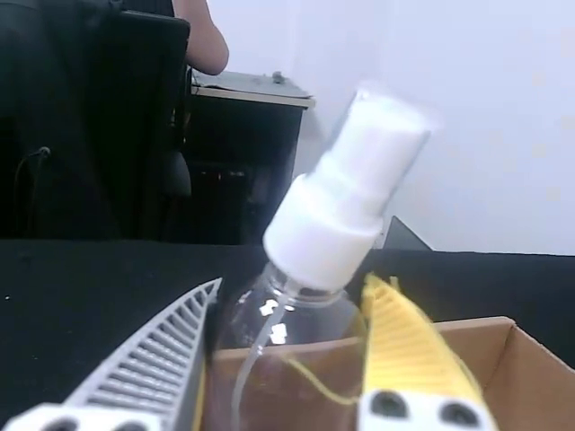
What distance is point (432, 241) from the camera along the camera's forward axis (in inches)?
44.75

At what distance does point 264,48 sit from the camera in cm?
152.8

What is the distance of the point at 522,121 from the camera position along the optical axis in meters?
0.867

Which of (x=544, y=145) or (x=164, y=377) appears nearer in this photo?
(x=164, y=377)

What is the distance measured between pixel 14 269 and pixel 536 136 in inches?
35.96

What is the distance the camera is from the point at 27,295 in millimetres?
254

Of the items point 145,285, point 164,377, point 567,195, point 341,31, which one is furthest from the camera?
point 341,31

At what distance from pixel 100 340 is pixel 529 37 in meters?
0.993

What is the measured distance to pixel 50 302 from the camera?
252 millimetres

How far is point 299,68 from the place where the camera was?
60.36 inches

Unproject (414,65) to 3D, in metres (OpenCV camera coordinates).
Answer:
(0.420, -0.443, 1.255)

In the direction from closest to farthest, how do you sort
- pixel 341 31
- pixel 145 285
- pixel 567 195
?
pixel 145 285
pixel 567 195
pixel 341 31

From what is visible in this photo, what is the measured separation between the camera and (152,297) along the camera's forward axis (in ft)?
0.882

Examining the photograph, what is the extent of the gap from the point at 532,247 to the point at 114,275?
81.8 centimetres

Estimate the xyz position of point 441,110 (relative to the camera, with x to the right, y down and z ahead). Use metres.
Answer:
(0.454, -0.275, 1.132)

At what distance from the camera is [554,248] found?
768mm

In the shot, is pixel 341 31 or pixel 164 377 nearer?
pixel 164 377

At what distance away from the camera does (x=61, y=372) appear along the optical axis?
207mm

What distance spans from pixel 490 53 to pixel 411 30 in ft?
1.224

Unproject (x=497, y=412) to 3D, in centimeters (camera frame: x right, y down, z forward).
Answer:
(12.0, 11.0, 22.2)

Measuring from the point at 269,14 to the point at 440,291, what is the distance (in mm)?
1406

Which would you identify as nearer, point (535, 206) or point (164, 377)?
point (164, 377)

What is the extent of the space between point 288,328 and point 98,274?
8.77 inches
